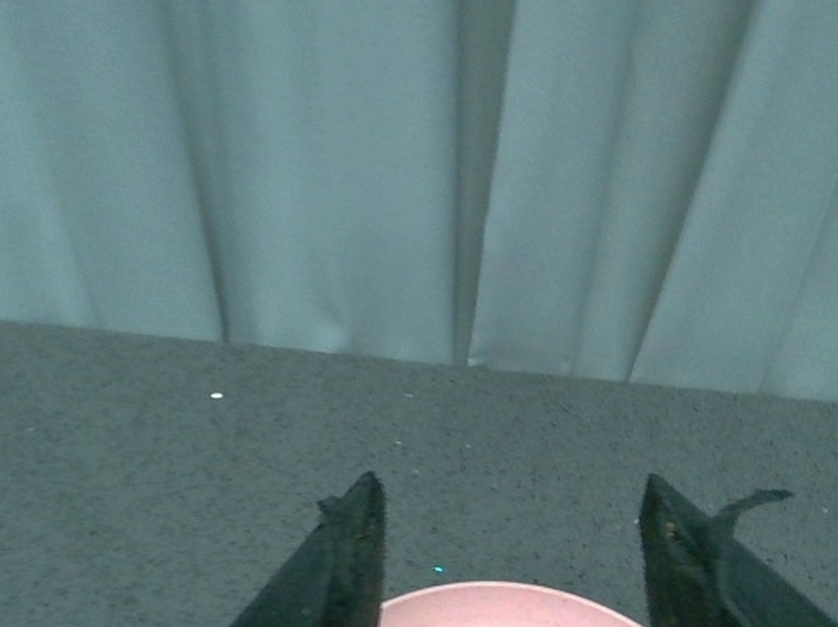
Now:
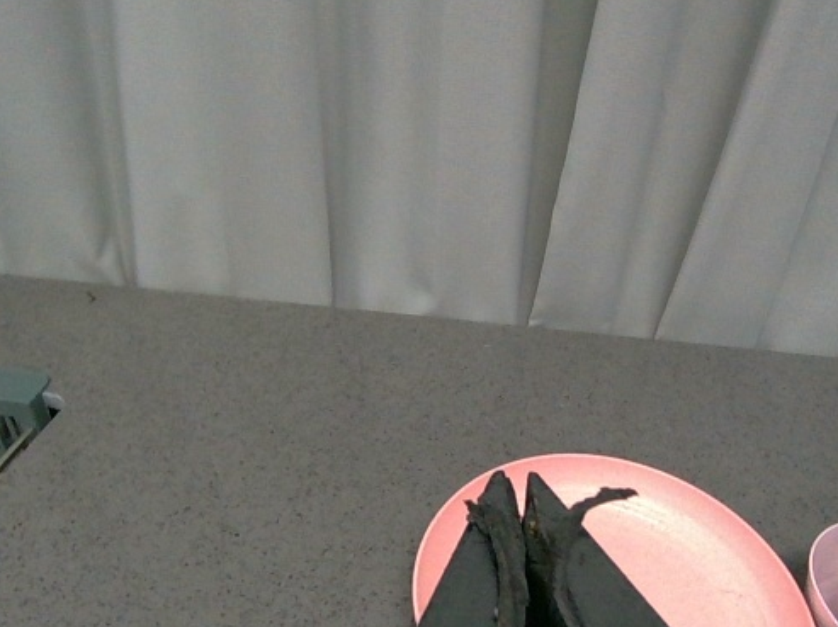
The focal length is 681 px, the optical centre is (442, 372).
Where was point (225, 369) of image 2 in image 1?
[57, 435]
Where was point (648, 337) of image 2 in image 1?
[620, 379]
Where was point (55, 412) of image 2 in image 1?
out of view
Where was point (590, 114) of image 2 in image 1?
[527, 91]
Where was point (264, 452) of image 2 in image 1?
[70, 567]
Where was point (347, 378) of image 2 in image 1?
[215, 446]
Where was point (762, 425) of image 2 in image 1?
[765, 512]
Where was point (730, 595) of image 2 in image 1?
out of view
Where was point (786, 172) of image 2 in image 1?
[799, 168]
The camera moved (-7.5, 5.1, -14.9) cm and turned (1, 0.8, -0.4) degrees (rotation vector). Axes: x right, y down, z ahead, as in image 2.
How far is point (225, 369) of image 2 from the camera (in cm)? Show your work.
Same point in image 1: (57, 435)
Lens distortion: small
Without the rotation = (57, 435) rotated by (-1, -0.8, 0.4) degrees = (43, 445)
Disparity in x = 43 - 225 = -182 px
Pixels from centre = 43 - 442 = -399 px
Depth = (focal length * move right - pixels from centre * move ahead) / disparity = (681 * (-7.5) - (-399) * (-14.9)) / (-182) = (-5107.5 - 5945.1) / (-182) = -11052.6 / (-182) = 60.7 cm
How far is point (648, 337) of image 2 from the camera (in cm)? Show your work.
Same point in image 1: (620, 379)
Lens distortion: small
Without the rotation = (620, 379) rotated by (-1, -0.8, 0.4) degrees = (610, 392)
Disparity in y = 392 - 337 = 55 px
Pixels from centre = 392 - 372 = 20 px
Depth = (focal length * move down - pixels from centre * move ahead) / disparity = (681 * 5.1 - 20 * (-14.9)) / 55 = (3473.1 - (-298)) / 55 = 3771.1 / 55 = 68.6 cm
